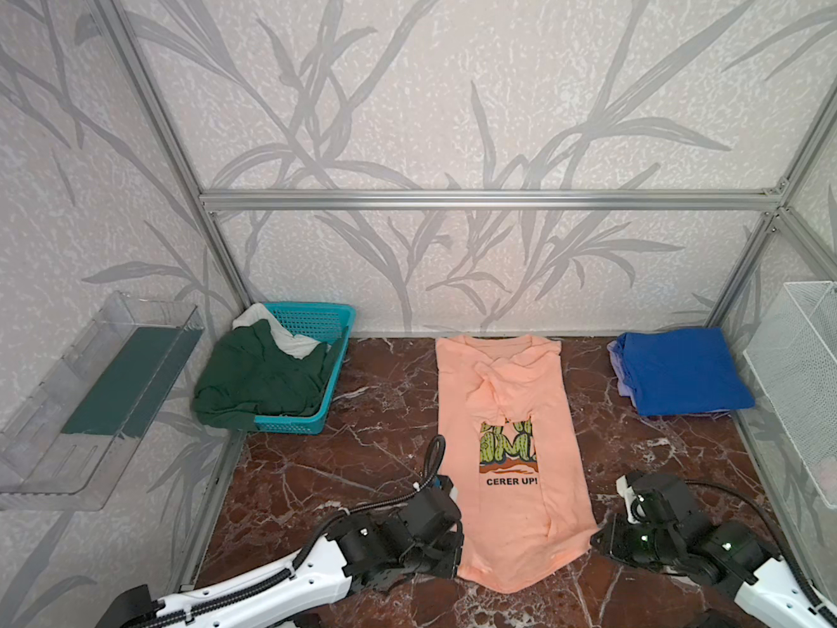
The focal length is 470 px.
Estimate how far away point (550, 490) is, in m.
0.950
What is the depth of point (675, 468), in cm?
99.6
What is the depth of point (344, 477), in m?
0.977
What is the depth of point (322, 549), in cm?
53.2
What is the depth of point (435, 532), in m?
0.615
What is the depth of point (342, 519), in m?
0.591
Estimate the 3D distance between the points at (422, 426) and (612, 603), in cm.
51.8
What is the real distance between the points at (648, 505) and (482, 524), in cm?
36.4
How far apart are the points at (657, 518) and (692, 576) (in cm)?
8.0
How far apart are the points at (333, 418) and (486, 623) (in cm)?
54.8
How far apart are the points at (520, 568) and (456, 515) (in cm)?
28.9
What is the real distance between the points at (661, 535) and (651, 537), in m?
0.017
